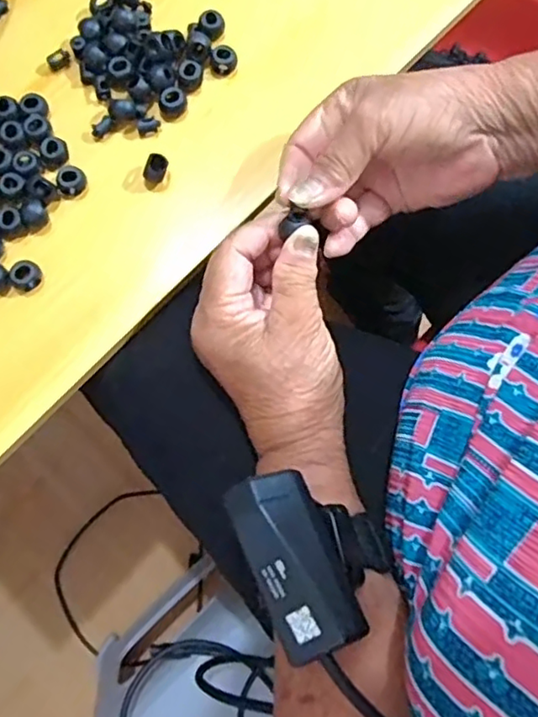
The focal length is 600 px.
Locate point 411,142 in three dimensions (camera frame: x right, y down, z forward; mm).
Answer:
(70, -106, 291)

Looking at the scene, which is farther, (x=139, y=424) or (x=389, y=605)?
(x=139, y=424)

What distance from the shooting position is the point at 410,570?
0.28 m

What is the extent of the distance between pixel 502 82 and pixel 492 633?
23.5 centimetres

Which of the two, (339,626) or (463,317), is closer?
(339,626)

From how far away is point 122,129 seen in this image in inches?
14.48

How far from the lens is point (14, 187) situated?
34.9 centimetres

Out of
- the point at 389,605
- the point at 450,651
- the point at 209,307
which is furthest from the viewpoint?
the point at 209,307

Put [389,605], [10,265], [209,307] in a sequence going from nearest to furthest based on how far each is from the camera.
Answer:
[389,605], [209,307], [10,265]

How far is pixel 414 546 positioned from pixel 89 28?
354 mm

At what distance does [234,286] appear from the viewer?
317 millimetres

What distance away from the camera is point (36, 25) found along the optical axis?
14.77 inches

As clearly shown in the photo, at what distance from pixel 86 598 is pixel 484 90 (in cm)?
77.9

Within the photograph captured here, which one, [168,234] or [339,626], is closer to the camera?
[339,626]

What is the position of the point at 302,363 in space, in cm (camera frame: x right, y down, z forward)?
(1.6, 0.2, 30.2)

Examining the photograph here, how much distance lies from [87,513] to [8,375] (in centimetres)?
53.2

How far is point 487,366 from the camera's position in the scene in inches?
11.03

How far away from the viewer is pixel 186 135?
37.1 centimetres

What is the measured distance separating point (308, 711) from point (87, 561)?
2.080ft

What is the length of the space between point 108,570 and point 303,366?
25.06 inches

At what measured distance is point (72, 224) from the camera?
35.9 cm

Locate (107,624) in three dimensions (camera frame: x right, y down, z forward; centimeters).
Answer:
(-21.5, 35.0, 81.7)

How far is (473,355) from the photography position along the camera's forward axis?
29.2 cm
